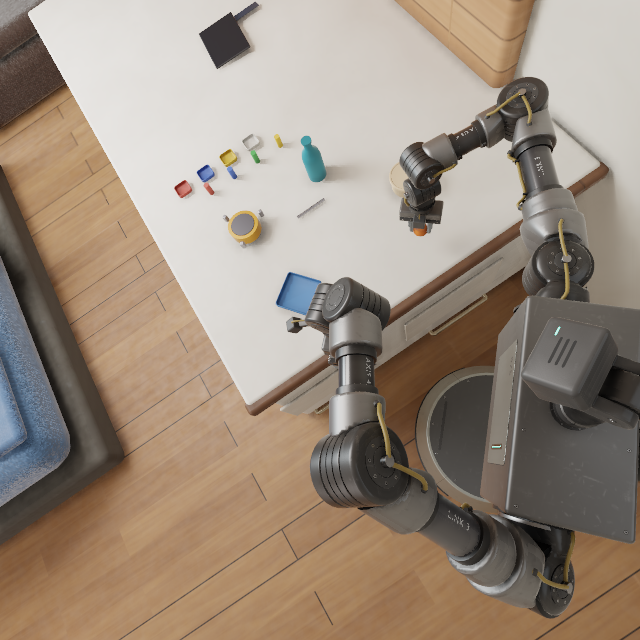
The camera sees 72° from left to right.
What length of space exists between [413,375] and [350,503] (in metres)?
1.532

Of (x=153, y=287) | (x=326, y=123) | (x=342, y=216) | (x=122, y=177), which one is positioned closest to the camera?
(x=342, y=216)

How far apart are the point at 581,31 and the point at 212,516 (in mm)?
2217

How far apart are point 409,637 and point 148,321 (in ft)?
6.258

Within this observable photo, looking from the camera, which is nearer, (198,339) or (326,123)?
(326,123)

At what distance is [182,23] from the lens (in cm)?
186.0

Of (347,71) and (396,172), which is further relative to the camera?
(347,71)

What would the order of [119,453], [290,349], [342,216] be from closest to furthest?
[290,349] → [342,216] → [119,453]

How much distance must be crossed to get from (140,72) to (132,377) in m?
1.438

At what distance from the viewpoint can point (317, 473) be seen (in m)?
0.562

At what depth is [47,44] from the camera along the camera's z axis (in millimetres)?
1997

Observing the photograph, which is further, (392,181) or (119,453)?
(119,453)

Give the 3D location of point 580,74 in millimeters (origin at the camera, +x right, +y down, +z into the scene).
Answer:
(726, -684, 1222)

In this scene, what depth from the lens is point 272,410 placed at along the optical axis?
2108 millimetres

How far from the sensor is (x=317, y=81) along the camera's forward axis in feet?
5.345

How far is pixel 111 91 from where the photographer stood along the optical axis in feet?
6.004

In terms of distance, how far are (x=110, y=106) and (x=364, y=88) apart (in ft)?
3.444

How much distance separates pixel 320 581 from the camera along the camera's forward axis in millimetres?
1860

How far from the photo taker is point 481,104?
1464mm

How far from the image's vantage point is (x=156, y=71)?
181.0 cm

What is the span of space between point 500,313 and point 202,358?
58.06 inches

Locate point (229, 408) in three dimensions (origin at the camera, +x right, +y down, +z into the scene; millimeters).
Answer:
(-445, 435, 2154)

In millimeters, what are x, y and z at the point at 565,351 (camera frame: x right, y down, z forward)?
(283, 36, 506)
